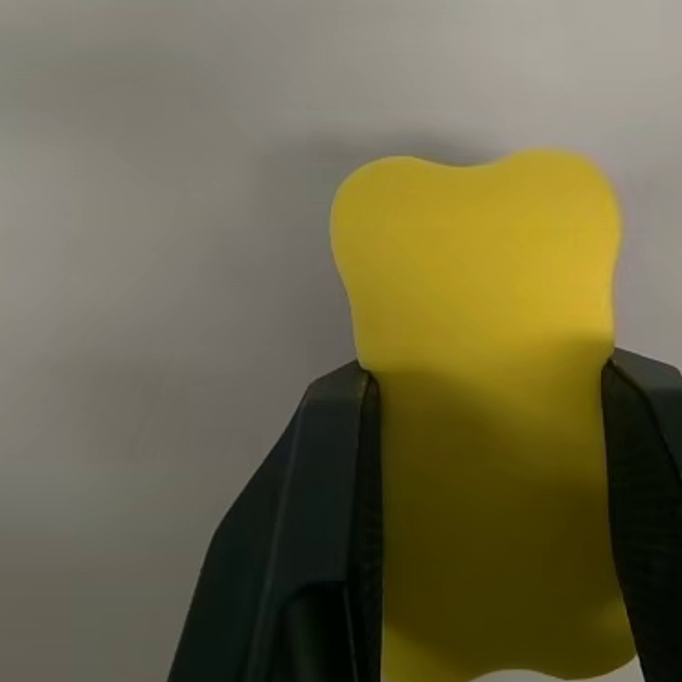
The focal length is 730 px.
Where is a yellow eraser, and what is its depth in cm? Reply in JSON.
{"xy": [475, 269], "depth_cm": 8.9}
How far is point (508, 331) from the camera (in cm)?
8.7
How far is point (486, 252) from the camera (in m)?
0.089
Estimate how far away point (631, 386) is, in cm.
7.9
